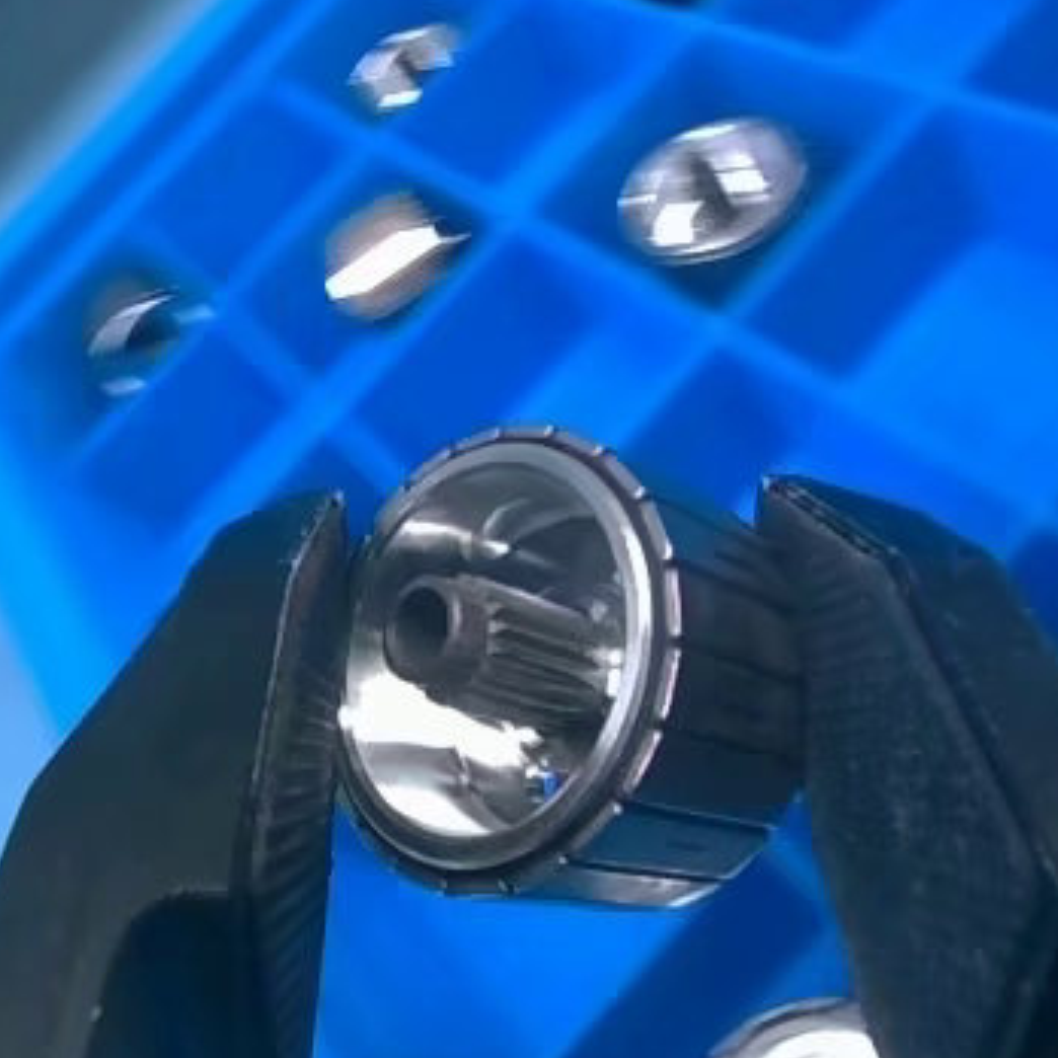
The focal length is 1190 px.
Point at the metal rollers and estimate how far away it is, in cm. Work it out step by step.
Position in the image: (515, 670)
Endpoints: (556, 897), (593, 446)
Size in the image = √((593 - 556)² + (897 - 446)²) = 453 px
Real size ≈ 3.4 cm
Depth = focal length × real size / size in the image = 1190 × 3.4 / 453 = 8.9 cm
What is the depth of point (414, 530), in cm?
10.1
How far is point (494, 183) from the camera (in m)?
0.274
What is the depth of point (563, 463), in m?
0.094
